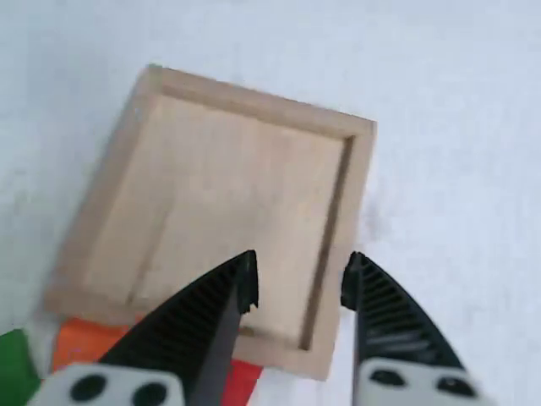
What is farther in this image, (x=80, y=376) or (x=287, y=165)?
(x=287, y=165)

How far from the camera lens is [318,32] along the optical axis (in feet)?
0.689

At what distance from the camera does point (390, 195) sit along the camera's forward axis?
0.196m

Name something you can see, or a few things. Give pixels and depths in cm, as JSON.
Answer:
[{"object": "tray", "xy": [254, 100], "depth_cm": 19.9}]

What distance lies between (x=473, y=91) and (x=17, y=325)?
0.256 m

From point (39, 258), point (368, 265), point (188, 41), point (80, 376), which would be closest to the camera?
point (80, 376)

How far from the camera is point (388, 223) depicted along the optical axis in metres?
0.194

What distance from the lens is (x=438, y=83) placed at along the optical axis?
8.25 inches

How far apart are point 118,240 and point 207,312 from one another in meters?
0.100

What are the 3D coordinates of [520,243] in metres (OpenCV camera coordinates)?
(0.125, 0.021, 0.197)

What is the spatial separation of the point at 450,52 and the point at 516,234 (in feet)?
0.345

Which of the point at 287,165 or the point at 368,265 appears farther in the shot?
the point at 287,165

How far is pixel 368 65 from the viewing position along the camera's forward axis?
0.209 m

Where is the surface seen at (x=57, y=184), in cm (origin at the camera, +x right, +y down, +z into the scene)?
(-10.6, -0.9, 18.4)

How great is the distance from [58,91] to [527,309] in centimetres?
26.1

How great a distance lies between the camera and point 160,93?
7.76 inches

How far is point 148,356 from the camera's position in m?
0.084

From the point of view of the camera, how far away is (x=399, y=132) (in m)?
0.202
